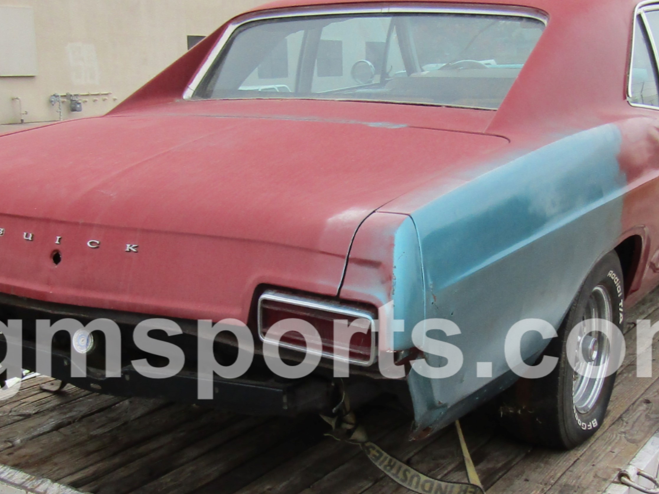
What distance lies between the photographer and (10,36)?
87.5 ft

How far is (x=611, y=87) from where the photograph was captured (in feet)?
12.0

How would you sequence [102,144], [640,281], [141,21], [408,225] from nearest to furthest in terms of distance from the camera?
[408,225], [102,144], [640,281], [141,21]

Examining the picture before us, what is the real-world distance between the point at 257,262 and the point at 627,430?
1.63 metres

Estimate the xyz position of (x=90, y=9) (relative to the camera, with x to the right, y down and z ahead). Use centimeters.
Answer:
(-643, -636, 2905)

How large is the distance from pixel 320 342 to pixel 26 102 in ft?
87.3

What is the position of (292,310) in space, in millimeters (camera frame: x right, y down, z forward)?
(-80, 140, 2291)

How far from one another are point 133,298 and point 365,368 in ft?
2.04

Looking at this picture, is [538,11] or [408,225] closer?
[408,225]

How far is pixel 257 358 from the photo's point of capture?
2499mm

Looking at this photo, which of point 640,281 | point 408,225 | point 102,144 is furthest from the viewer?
point 640,281

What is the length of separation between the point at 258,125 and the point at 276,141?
0.90ft

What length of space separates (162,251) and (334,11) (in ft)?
5.75

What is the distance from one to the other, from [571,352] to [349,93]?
3.87ft

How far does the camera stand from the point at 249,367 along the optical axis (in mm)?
2507

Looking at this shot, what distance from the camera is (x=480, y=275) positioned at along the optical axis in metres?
2.50

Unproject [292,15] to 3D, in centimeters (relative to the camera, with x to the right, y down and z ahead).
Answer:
(-14, -86, 403)

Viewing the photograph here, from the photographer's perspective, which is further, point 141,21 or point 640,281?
point 141,21

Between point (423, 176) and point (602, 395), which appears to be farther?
point (602, 395)

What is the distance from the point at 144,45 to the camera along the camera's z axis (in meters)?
30.6

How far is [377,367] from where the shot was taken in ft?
7.40

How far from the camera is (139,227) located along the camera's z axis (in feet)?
8.33

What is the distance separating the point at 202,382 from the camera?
256cm
